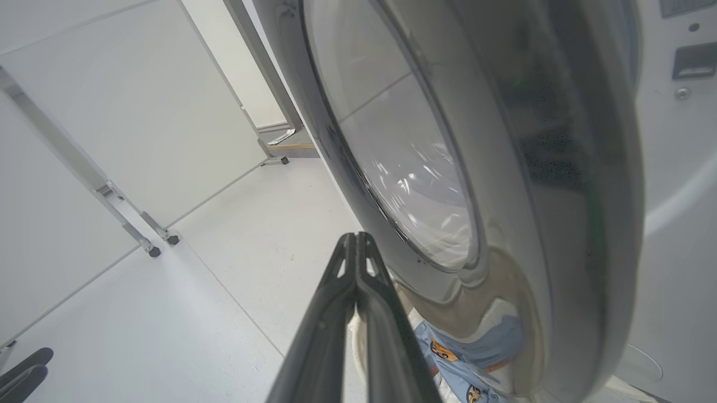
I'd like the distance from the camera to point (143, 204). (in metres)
1.49 meters

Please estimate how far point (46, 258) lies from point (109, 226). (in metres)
0.30 meters

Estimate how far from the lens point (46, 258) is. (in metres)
1.27 meters

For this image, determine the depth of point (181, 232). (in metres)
1.73 meters

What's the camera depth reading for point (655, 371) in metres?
0.32 meters

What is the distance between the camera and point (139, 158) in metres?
1.45 meters

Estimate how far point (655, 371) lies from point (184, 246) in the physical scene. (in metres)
1.82 meters

